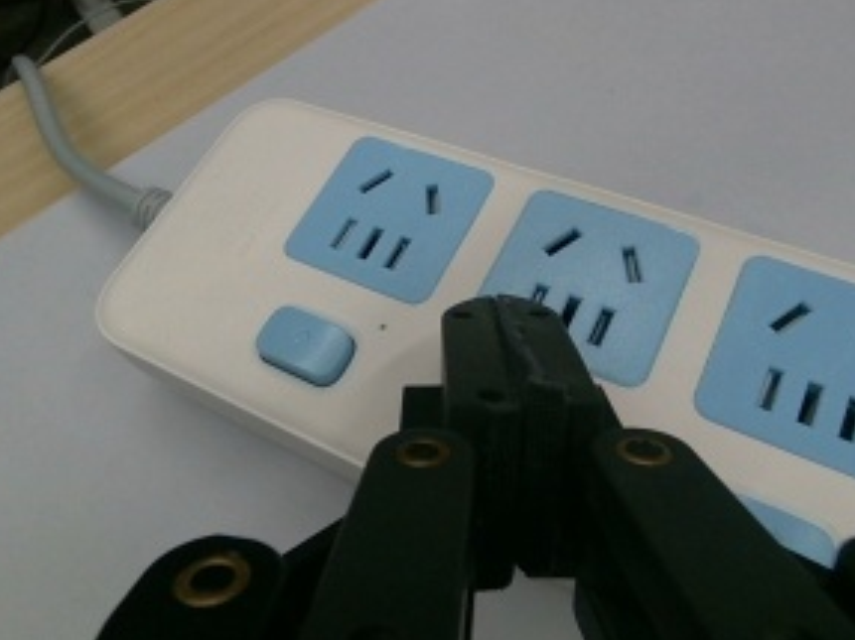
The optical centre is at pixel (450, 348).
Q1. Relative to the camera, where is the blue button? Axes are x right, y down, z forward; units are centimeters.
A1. (-2.6, 0.0, 11.9)

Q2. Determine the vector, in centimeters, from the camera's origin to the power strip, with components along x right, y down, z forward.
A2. (3.1, 0.0, 11.3)

